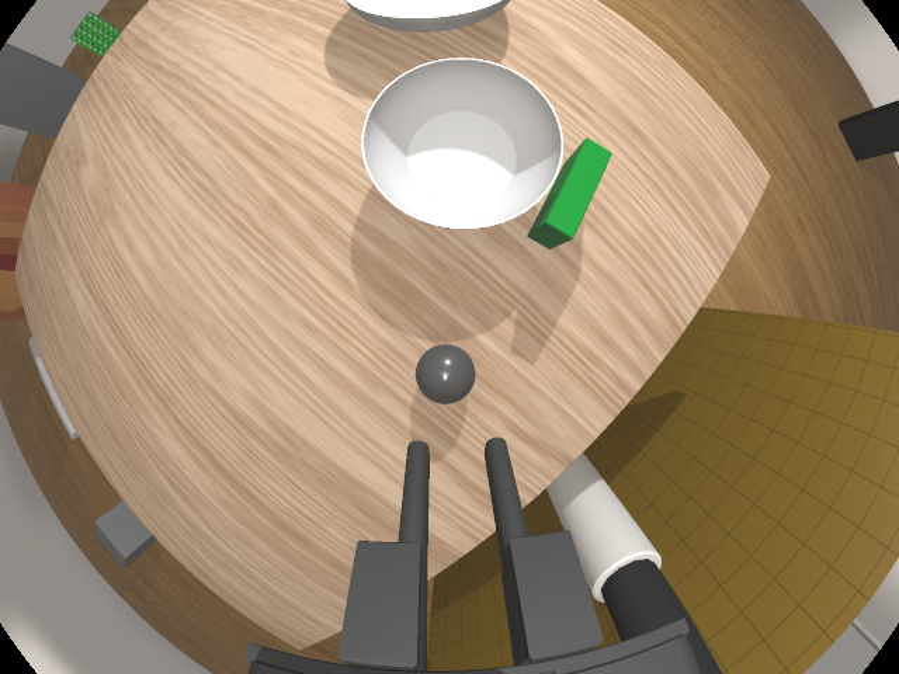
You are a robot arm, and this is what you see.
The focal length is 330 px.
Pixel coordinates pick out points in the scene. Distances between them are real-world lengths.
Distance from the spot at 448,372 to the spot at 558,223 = 12 centimeters
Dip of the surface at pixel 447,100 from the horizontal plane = 49°
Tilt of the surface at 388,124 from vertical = 31°
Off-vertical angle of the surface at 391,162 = 38°
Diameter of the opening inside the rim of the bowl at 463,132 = 13 centimeters
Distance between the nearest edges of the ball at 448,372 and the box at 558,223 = 10 centimeters
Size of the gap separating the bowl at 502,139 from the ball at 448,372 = 8 centimeters
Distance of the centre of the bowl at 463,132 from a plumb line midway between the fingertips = 18 centimeters
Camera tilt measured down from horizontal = 82°
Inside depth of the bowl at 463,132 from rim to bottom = 4 centimeters
